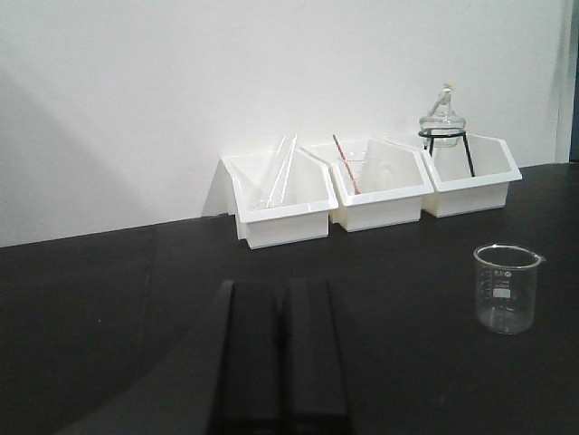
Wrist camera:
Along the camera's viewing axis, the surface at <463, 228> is 699mm out.
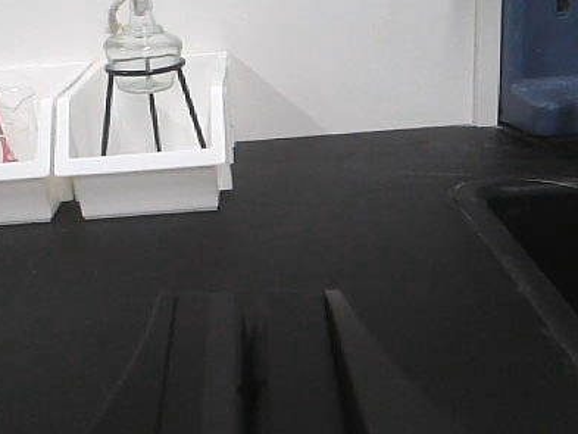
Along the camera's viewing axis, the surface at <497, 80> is 852mm out.
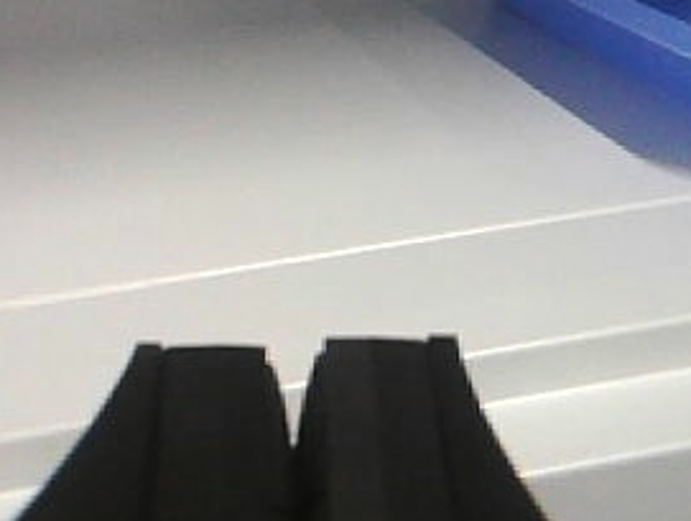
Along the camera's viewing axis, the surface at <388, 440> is 100mm out.
